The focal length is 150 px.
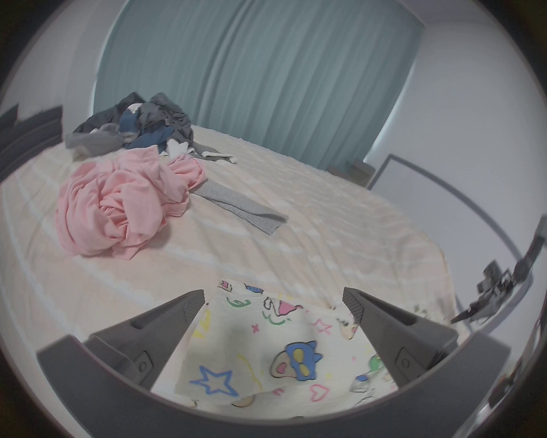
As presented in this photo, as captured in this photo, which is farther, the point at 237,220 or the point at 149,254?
the point at 237,220

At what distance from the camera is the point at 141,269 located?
5.43 inches

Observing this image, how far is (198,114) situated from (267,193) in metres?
1.249

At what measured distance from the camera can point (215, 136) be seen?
79.4 cm

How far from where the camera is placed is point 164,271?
15.1cm

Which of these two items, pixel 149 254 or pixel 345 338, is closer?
pixel 345 338

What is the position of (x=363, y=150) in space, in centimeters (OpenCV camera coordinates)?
(104.3, -78.6, 145.0)

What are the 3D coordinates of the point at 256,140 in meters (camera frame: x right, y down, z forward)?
(-0.157, -0.723, 1.263)

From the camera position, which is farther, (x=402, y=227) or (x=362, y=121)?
(x=362, y=121)

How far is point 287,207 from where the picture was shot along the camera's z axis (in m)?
0.380

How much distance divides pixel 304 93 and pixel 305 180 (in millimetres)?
954

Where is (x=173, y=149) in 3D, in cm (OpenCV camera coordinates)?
(-31.1, -21.6, 37.9)

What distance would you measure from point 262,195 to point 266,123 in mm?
1109

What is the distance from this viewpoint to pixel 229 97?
1.019m

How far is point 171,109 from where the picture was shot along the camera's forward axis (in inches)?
13.90

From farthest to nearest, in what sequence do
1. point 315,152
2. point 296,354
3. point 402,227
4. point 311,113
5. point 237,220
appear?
point 315,152, point 311,113, point 402,227, point 237,220, point 296,354

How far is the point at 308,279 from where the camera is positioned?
22.9 centimetres

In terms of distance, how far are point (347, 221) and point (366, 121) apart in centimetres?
144.4

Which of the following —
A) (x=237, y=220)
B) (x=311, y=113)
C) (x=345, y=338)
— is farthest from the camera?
(x=311, y=113)

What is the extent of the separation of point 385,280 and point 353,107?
5.140 feet

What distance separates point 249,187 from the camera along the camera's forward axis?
0.407 m

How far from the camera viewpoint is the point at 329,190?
2.458 ft

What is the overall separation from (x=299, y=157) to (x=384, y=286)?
1.348 m
